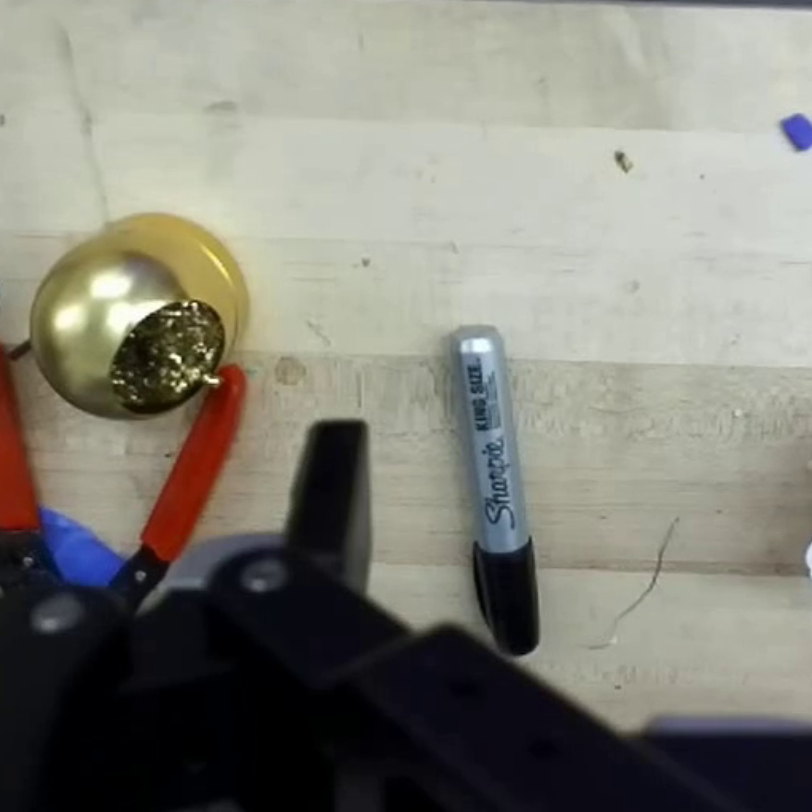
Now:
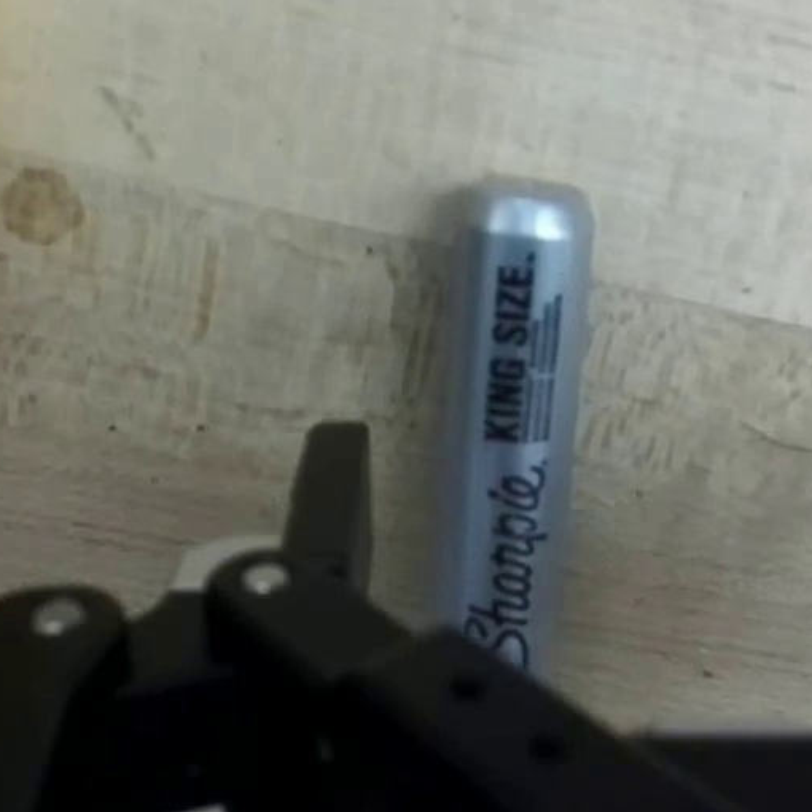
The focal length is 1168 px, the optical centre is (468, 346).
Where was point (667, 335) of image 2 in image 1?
[549, 375]
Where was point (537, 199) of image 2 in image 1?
[477, 335]
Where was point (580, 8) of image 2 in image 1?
[482, 258]
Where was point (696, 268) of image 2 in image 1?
[553, 346]
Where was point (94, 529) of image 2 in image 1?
hidden
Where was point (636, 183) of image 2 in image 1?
[520, 318]
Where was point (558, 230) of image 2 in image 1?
[487, 345]
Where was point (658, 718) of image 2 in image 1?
[586, 542]
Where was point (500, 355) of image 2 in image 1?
[475, 398]
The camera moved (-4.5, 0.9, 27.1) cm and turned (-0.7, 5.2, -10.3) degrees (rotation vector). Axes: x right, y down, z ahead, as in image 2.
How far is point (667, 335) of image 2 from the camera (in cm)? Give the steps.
Same point in image 1: (549, 375)
Lens distortion: small
Without the rotation = (549, 375) rotated by (0.7, -5.2, 10.3) degrees = (438, 365)
Shift in x = 438 - 667 = -229 px
Pixels from centre = 438 - 468 = -30 px
Depth = (focal length * move right - pixels from centre * move ahead) / shift = (1168 * (-4.5) - (-30) * 27.1) / (-229) = (-5256 - (-813)) / (-229) = -4443 / (-229) = 19.4 cm
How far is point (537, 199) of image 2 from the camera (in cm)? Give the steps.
Same point in image 1: (477, 335)
Lens distortion: small
Without the rotation = (477, 335) rotated by (0.7, -5.2, 10.3) degrees = (374, 313)
Shift in x = 374 - 537 = -163 px
Pixels from centre = 374 - 468 = -94 px
Depth = (focal length * move right - pixels from centre * move ahead) / shift = (1168 * (-4.5) - (-94) * 27.1) / (-163) = (-5256 - (-2547.4)) / (-163) = -2708.6 / (-163) = 16.6 cm
